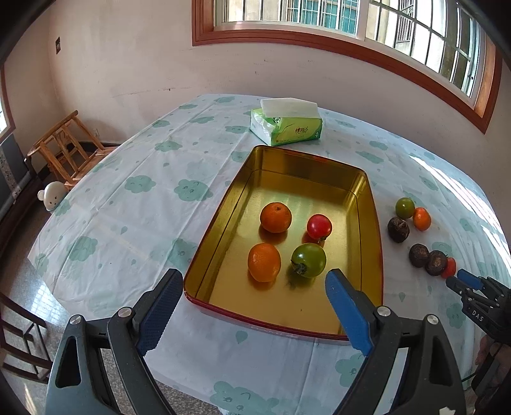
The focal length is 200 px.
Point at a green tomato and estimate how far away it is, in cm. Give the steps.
Location: (307, 258)
Opposite edges: (302, 244), (315, 276)
Size in pixels = sqrt((315 - 302)^2 + (276 - 244)^2) = 35 px
Real size ≈ 3.5 cm
Distance = focal length * real size / size in pixels = 200 * 3.5 / 35 = 20.0 cm
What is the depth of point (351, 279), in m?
0.20
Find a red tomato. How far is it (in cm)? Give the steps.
Location: (318, 225)
Opposite edges: (309, 218), (328, 236)
Size in pixels = sqrt((328 - 309)^2 + (236 - 218)^2) = 26 px
Real size ≈ 3.1 cm
Distance = focal length * real size / size in pixels = 200 * 3.1 / 26 = 23.8 cm
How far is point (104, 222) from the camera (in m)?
0.24
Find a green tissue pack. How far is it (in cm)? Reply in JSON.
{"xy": [274, 130], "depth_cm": 34.6}
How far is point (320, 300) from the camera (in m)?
0.19
